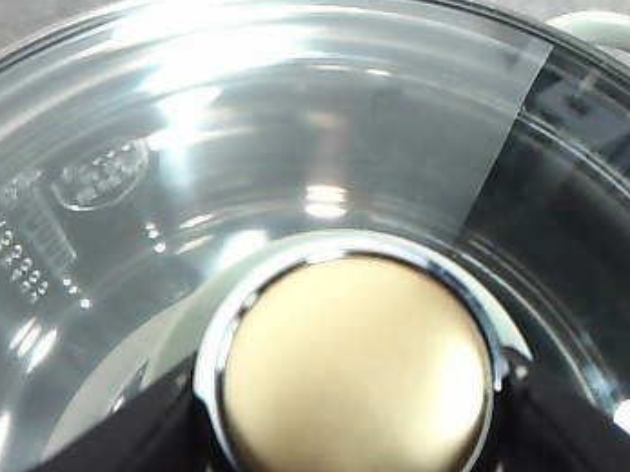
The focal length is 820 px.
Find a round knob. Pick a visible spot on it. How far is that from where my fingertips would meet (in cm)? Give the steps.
Where the fingertips would meet: at (352, 378), depth ≈ 13.3 cm
Round knob: at (358, 374), depth ≈ 10.7 cm
Forward = object depth − fingertip depth = 10.7 − 13.3 = -2.6 cm
Right of the fingertips ≈ 0.1 cm
Down from the fingertips ≈ -0.6 cm
Distance = √(forward² + right² + down²) = √((-2.6)² + 0.1² + (-0.6)²) = 2.7 cm
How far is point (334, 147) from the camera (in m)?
0.236
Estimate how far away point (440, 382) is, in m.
0.107
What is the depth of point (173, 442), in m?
0.103
